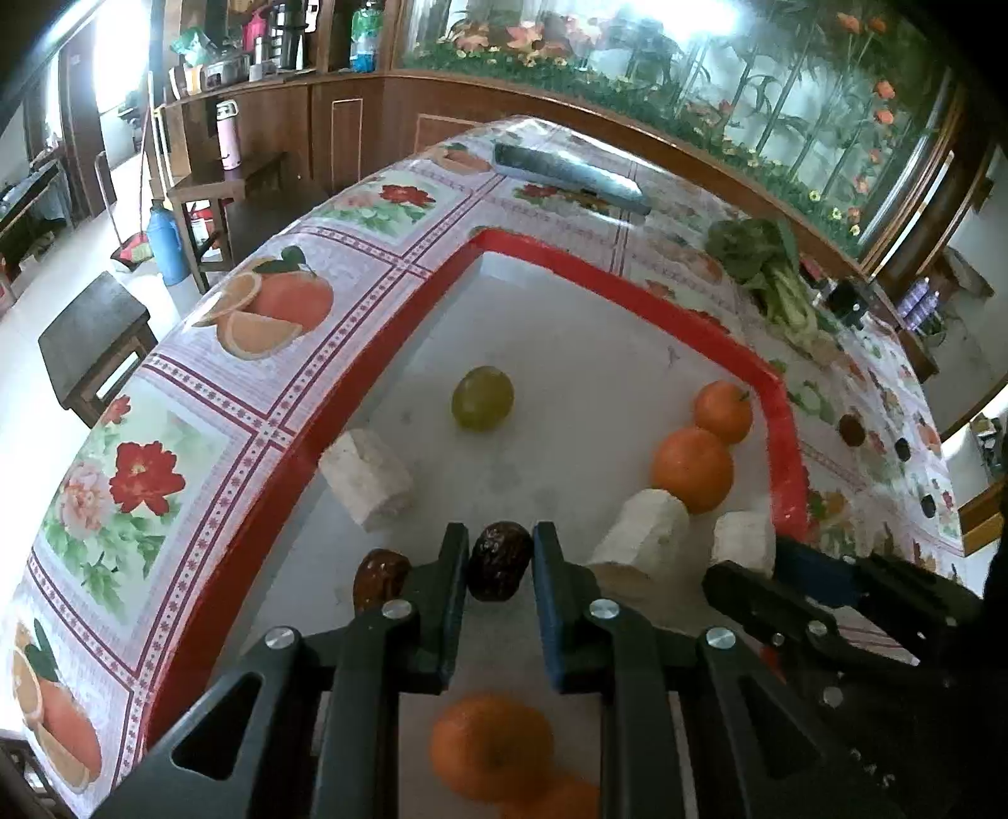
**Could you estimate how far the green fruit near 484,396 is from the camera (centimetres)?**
15

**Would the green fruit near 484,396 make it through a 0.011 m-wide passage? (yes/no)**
no

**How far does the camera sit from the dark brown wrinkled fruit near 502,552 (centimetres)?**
11

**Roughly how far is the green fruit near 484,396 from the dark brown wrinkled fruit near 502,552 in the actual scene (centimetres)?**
6

